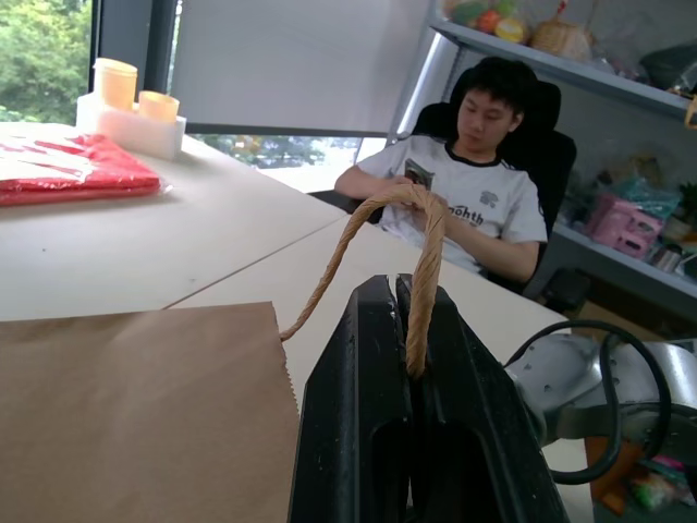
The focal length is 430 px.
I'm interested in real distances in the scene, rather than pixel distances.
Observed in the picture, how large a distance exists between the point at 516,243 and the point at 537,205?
11.9 centimetres

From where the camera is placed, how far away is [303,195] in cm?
74.6

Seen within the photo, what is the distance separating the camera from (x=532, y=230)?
3.564ft

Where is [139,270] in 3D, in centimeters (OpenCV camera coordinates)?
(-19.5, 0.9, 40.7)

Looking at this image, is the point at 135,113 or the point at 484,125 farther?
the point at 484,125

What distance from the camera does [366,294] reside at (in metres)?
0.081

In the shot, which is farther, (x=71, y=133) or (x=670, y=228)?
(x=670, y=228)

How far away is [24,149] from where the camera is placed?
19.07 inches

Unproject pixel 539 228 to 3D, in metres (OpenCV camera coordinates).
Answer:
(0.489, -0.084, 1.093)

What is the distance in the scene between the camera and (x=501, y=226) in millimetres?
1107

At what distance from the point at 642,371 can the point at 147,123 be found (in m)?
0.671

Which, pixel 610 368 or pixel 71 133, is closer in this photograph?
pixel 610 368

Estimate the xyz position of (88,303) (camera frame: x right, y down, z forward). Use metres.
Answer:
(-0.207, 0.034, 0.345)

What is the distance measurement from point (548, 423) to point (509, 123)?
957mm

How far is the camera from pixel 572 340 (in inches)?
11.61

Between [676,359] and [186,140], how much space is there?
0.761m

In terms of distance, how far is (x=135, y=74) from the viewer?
0.656 metres

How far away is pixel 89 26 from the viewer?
0.903 meters

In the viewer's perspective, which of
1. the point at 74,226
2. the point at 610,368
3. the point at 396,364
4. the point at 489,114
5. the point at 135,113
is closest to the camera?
the point at 396,364

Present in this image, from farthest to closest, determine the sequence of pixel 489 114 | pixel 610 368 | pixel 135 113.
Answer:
pixel 489 114, pixel 135 113, pixel 610 368

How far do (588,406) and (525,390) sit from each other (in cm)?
3.8

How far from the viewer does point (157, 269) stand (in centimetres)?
41.7

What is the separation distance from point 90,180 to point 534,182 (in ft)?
3.442
